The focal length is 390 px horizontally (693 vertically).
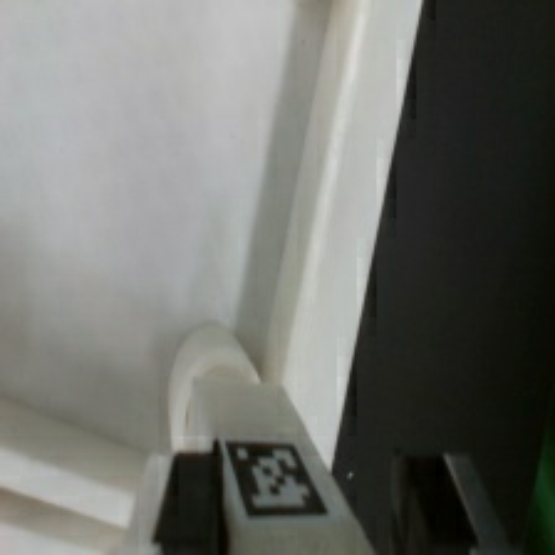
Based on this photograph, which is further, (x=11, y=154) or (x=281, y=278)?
(x=281, y=278)

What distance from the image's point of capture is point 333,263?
14.7cm

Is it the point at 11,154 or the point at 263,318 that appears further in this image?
the point at 263,318

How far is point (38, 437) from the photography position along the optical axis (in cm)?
12.5

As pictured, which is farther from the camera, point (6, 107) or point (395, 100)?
point (395, 100)

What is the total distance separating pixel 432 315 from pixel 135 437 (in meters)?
0.143

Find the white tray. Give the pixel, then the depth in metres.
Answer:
(125, 224), 0.143 metres

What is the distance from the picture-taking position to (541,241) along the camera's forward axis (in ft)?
0.717

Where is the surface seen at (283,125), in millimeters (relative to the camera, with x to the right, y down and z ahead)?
(1, -34, 162)

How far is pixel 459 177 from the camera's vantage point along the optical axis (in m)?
0.198

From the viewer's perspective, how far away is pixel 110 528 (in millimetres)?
125

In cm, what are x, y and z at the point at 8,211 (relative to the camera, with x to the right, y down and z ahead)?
(-9.1, -1.2, 13.1)

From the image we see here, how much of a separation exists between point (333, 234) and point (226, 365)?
4.8 centimetres

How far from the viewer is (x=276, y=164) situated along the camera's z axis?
16.1cm

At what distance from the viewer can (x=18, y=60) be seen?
0.129 m

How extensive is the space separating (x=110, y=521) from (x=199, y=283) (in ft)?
0.182

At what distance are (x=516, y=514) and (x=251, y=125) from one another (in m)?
0.197

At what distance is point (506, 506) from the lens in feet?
0.730
